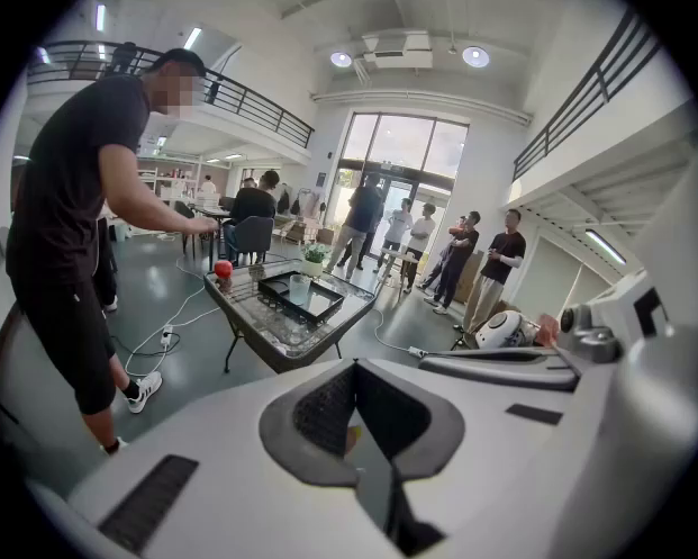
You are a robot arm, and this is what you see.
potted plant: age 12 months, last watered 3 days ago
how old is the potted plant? 12 months
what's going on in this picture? a man in dark clothes leans over a low table in a bright, high-ceilinged room while other people stand and sit in the background.
How far back from the lens is the spot at (253,372)? about 0.90 m
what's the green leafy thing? it's a small plant in a pale pot.
How far off is the spot at (360,278) from the cup seen at (299,288)? about 2.54 m
How far is the cup seen at (299,288) from where the picture was taken? about 0.60 m
Between the spot at (483,278) and the spot at (473,233), what's the distance? about 0.82 m
